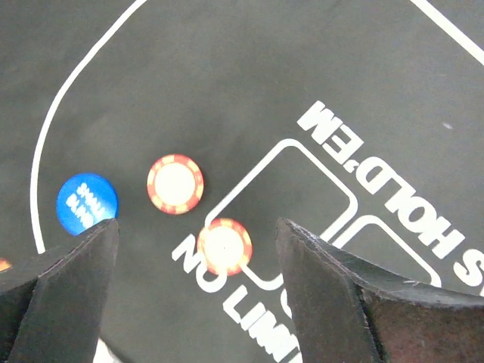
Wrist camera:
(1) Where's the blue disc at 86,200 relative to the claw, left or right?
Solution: Left.
